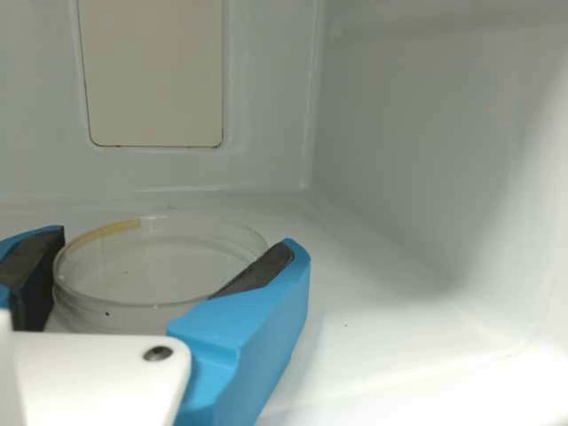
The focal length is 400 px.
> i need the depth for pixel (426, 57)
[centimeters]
about 21 cm
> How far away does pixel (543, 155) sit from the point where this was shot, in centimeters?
about 16 cm
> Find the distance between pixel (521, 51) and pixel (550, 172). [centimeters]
about 5 cm
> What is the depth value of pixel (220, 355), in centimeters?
about 7 cm
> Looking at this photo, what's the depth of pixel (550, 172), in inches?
about 6 in
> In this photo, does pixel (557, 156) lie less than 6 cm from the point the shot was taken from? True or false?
false
